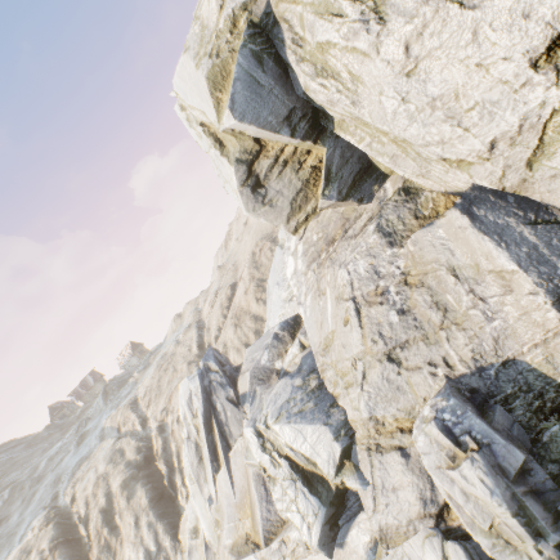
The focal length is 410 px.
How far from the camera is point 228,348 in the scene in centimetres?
3481

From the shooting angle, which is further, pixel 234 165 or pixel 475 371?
pixel 234 165

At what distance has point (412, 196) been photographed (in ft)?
41.7

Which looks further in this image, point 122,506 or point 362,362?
point 122,506

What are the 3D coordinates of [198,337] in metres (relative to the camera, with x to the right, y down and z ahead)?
(-8.29, 5.99, 44.94)

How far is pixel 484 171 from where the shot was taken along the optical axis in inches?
401

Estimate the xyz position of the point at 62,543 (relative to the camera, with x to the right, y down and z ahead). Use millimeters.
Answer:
(-16460, 20204, 34737)

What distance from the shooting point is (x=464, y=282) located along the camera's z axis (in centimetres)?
1091

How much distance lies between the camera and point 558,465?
919cm

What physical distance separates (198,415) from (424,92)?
61.2 ft

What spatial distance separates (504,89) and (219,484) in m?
20.0

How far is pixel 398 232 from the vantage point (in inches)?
512

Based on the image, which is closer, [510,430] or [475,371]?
[510,430]

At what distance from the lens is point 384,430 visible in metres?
12.9

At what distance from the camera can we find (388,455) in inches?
492

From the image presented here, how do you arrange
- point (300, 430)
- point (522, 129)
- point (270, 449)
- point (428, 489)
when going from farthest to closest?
point (270, 449) > point (300, 430) > point (428, 489) > point (522, 129)

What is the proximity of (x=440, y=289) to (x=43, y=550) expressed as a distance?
128 ft

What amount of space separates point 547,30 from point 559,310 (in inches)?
234

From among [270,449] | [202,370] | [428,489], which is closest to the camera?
[428,489]

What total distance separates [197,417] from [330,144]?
51.8 feet

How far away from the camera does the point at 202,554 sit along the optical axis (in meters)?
23.1

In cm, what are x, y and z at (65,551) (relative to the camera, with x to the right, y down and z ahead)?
(-1580, 2021, 3376)

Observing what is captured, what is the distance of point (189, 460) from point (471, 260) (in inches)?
746
